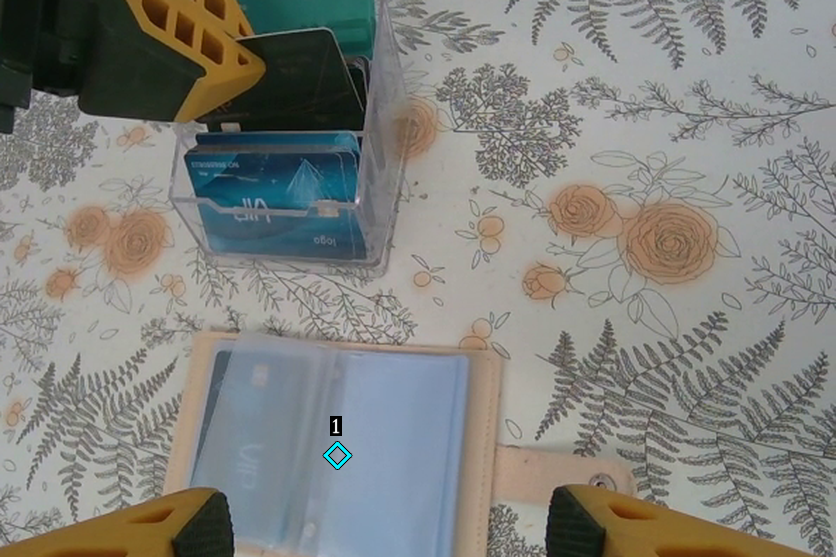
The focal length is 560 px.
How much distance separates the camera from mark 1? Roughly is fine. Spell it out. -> Two hundred fifty-five millimetres.
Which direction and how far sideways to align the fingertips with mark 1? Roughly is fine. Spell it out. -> Twenty-four millimetres left.
